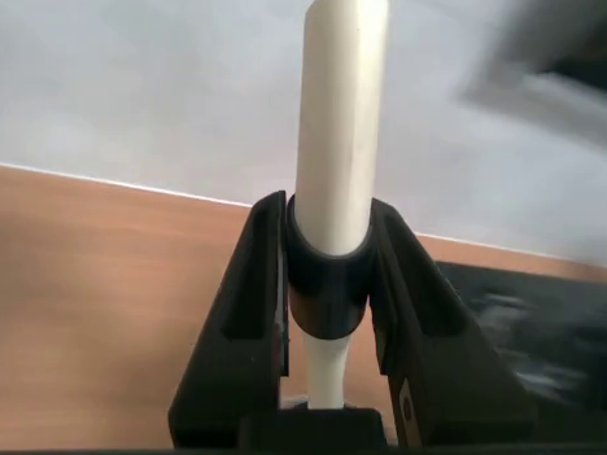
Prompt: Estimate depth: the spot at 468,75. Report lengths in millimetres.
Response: 677 millimetres

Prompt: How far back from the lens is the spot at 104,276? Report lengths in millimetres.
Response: 533 millimetres

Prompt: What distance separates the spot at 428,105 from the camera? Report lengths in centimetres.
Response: 70.5 centimetres

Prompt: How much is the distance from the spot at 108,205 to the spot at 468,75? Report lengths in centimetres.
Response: 59.5 centimetres

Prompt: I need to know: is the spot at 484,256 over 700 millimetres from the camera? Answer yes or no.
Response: yes

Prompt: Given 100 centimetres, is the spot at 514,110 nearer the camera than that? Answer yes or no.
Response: yes

